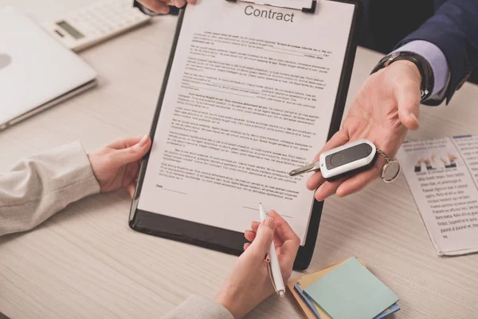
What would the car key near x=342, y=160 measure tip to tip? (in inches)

3.9 in

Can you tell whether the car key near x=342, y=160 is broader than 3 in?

no

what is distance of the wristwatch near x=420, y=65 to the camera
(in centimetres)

88.3 cm

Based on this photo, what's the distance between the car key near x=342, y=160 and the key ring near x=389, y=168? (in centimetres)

7.7 cm

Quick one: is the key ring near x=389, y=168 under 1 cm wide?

no

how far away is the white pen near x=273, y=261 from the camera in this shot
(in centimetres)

73.9 cm

